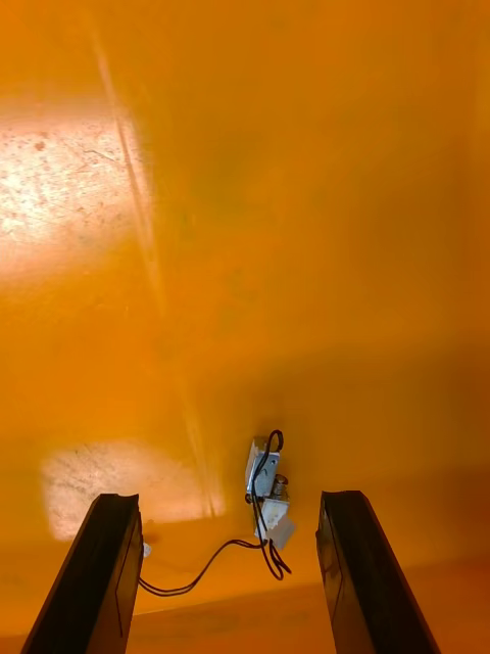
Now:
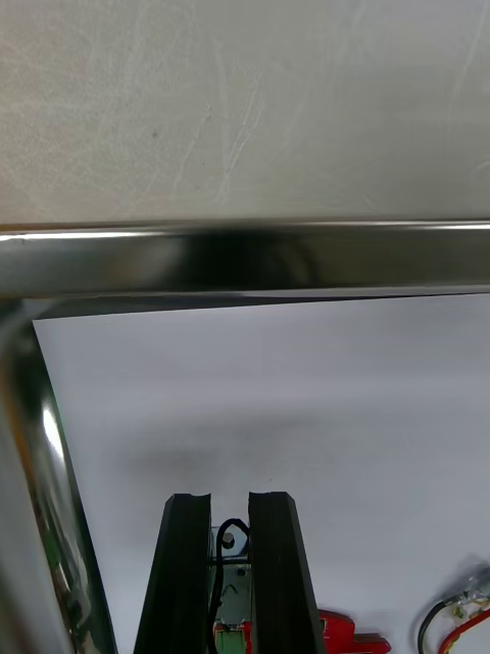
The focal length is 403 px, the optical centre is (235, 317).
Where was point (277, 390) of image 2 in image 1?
out of view
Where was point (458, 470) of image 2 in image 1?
out of view
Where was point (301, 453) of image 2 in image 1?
out of view
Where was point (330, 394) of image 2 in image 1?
out of view
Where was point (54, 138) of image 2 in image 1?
out of view
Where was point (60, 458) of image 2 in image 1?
out of view
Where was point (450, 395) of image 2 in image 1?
out of view
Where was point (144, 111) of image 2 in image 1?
out of view
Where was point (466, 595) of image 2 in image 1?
out of view
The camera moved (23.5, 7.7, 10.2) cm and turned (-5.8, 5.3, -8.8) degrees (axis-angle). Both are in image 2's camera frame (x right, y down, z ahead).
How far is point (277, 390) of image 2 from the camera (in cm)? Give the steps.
Match in image 1: out of view, so can't triangulate
Depth by eye ≈ 11.3 cm
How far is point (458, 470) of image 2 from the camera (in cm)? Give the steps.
Match in image 1: out of view, so can't triangulate
Depth by eye ≈ 12.9 cm
